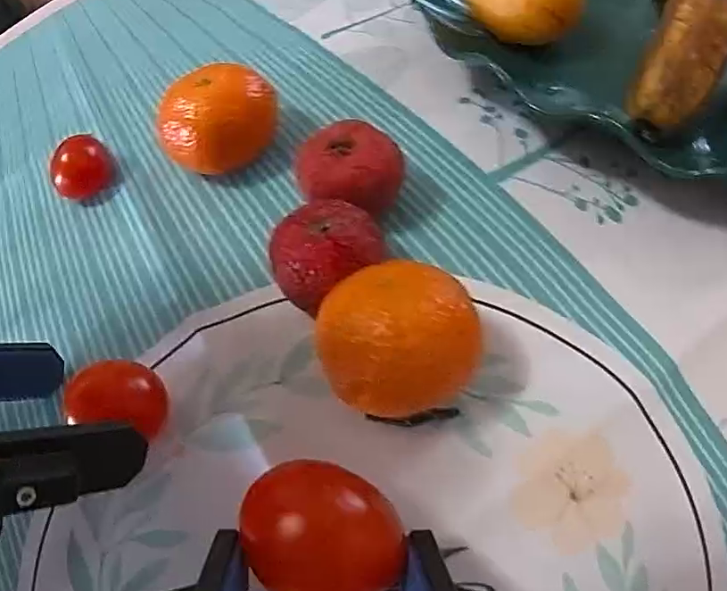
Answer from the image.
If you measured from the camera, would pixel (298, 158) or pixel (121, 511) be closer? pixel (121, 511)
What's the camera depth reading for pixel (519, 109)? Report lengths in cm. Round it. 20 cm
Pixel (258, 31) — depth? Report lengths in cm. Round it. 27 cm
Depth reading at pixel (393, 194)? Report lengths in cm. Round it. 17 cm
